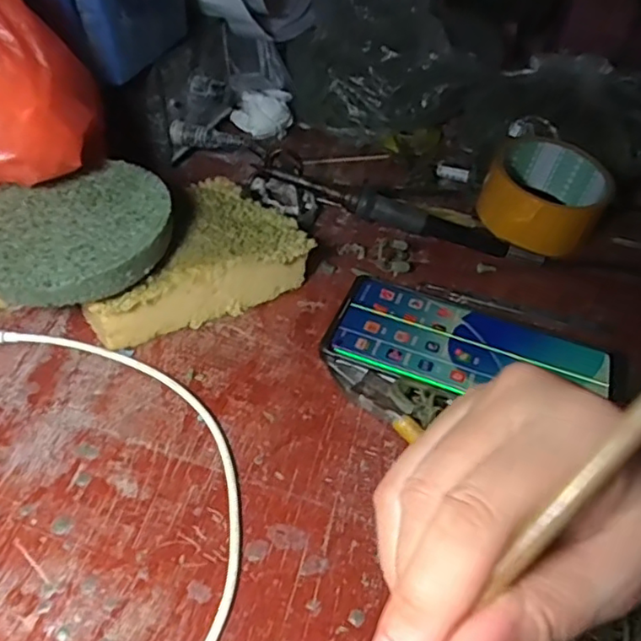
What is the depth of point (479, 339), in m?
0.352
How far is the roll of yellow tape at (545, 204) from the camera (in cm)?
45.2
